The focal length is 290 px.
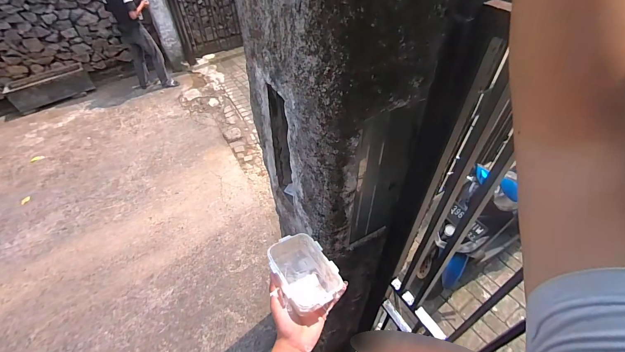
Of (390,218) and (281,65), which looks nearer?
(281,65)

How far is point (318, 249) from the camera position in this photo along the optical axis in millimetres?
558

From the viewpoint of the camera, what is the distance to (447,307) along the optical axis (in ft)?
6.171

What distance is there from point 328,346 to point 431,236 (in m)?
1.009

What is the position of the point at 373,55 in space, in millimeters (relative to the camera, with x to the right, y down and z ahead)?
(95, -187, 445)

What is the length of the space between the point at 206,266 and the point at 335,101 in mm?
2152

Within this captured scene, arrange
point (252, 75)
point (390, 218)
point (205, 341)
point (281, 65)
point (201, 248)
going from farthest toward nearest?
point (201, 248) → point (205, 341) → point (390, 218) → point (252, 75) → point (281, 65)

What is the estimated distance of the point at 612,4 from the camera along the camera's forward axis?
0.622 feet

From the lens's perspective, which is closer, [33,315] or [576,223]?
[576,223]

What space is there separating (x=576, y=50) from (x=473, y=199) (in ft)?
1.401

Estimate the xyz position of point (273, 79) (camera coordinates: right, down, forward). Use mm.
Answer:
(-85, -210, 626)

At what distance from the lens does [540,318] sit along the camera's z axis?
0.697 ft

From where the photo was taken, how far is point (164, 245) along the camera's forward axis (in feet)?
7.846

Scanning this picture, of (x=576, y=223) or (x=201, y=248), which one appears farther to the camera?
(x=201, y=248)

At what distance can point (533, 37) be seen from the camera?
0.233 metres

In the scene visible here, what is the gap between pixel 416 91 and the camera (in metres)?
0.535

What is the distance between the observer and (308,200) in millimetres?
715

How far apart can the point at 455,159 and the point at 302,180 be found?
34.0 cm

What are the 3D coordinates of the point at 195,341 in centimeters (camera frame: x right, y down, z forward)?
(-76.4, 108.3, 187.2)

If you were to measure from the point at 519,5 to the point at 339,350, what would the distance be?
158.8 cm

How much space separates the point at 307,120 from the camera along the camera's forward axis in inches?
21.59

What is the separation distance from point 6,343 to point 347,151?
8.938ft

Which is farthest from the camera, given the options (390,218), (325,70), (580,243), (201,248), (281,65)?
(201,248)
